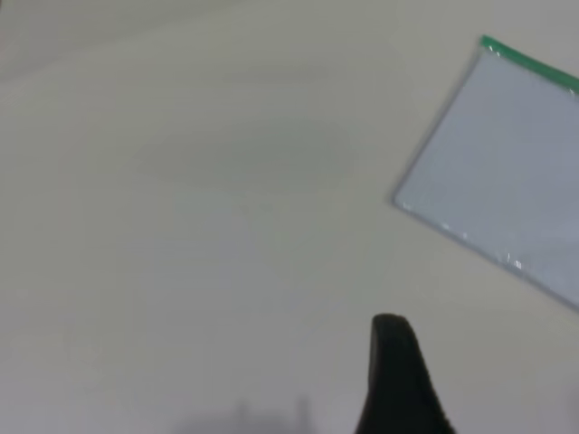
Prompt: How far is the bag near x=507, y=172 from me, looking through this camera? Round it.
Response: Looks like 57 centimeters.

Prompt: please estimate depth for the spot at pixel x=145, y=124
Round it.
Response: About 58 centimeters from the camera.

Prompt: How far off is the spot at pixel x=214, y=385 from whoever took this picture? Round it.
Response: Close to 50 centimeters.

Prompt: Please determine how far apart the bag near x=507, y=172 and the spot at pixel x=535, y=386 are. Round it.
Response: Roughly 21 centimeters in a straight line.

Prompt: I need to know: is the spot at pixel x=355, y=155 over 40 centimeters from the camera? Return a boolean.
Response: True

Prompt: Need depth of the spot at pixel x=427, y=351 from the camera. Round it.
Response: Approximately 51 centimeters.

